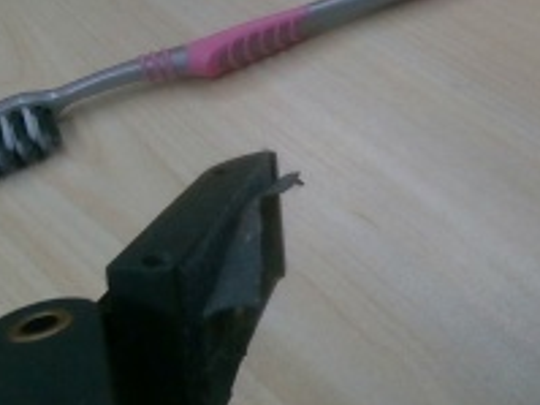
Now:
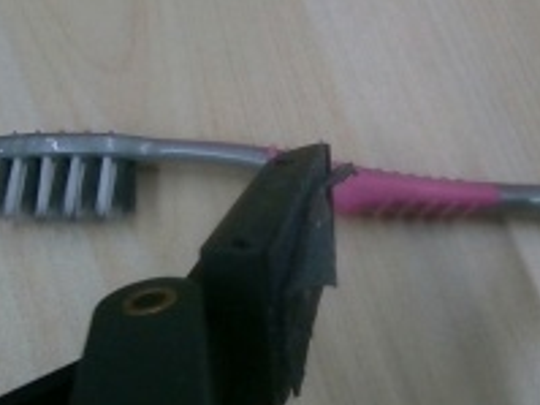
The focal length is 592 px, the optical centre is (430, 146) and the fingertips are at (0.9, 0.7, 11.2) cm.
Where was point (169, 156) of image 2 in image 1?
[70, 96]
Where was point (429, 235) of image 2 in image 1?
[282, 66]
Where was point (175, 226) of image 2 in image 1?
[97, 144]
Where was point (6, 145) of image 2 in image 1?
out of view
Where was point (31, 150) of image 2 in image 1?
out of view
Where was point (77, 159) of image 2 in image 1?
[3, 117]
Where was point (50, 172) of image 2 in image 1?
out of view
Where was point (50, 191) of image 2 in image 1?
out of view
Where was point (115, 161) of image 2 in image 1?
[32, 110]
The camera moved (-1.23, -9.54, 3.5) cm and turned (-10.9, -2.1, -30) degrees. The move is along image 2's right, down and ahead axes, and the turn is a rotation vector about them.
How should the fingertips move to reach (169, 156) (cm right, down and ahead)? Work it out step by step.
In image 1: (70, 96)
Lens distortion: small
With the camera's turn undone = (70, 96) rotated by (10.9, 2.1, 30) degrees = (182, -192)
Shift in y = -192 - 156 = -348 px
Pixels from centre = -192 - 146 = -338 px
Depth = (focal length · move down - pixels from centre · move ahead) / shift = (592 · (-9.54) - (-338) · 3.5) / (-348) = (-5647.68 - (-1183)) / (-348) = -4464.68 / (-348) = 12.8 cm
Right of the camera = (x - centre x) · depth / focal length = (169 - 430) · 12.8 / 592 = -5.6 cm
Down from the camera = (y - centre y) · depth / focal length = (156 - 146) · 12.8 / 592 = 0.2 cm
From the fingertips = (right, down, depth) - fingertips = (-5.6, 0.2, 12.8) - (0.9, 0.7, 11.2) = (-6.5, -0.5, 1.6) cm
Would the fingertips close on that exact spot? no
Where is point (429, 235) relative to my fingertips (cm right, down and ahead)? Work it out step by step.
In image 1: (282, 66)
Lens distortion: small
With the camera's turn undone = (282, 66) rotated by (10.9, 2.1, 30) degrees = (389, -109)
Shift in y = -109 - 235 = -344 px
Pixels from centre = -109 - 146 = -255 px
Depth = (focal length · move down - pixels from centre · move ahead) / shift = (592 · (-9.54) - (-255) · 3.5) / (-344) = (-5647.68 - (-892.5)) / (-344) = -4755.18 / (-344) = 13.8 cm
Right of the camera = (x - centre x) · depth / focal length = (429 - 430) · 13.8 / 592 = 0.0 cm
Down from the camera = (y - centre y) · depth / focal length = (235 - 146) · 13.8 / 592 = 2.1 cm
From the fingertips = (right, down, depth) - fingertips = (0.0, 2.1, 13.8) - (0.9, 0.7, 11.2) = (-0.9, 1.4, 2.6) cm
Would the fingertips close on that exact spot? no
